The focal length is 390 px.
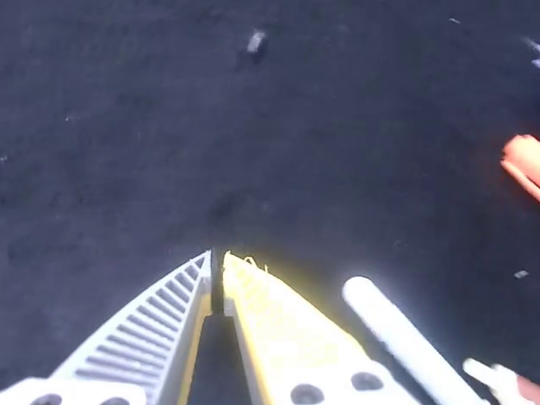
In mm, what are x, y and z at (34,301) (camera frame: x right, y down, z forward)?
(-82, 34, 136)

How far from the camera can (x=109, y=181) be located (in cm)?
14.2

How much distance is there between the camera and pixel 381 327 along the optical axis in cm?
14.1

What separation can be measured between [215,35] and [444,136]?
99 millimetres

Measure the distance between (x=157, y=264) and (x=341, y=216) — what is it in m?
0.07

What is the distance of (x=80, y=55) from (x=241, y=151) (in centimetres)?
7.7

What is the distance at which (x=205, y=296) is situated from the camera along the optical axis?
0.370ft

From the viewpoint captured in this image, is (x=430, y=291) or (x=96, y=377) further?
(x=430, y=291)

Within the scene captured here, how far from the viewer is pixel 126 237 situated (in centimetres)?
13.5

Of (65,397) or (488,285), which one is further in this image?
(488,285)

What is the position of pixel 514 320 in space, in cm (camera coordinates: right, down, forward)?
(8.9, 4.3, 14.6)

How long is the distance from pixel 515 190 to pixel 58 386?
0.526 ft

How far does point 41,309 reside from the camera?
135 mm

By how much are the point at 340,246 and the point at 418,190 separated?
36 mm

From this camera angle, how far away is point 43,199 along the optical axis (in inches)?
5.61

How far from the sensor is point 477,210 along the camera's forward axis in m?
0.15

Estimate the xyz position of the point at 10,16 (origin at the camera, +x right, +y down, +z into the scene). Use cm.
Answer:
(-10.7, -7.6, 15.7)

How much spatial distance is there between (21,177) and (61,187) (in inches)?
0.61

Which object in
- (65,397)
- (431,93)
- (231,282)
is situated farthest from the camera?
(431,93)

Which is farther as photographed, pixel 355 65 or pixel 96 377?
pixel 355 65

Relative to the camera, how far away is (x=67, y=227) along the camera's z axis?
0.14 meters

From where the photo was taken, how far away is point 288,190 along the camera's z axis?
14.7 centimetres

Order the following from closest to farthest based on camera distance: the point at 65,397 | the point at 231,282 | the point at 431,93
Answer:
the point at 65,397
the point at 231,282
the point at 431,93
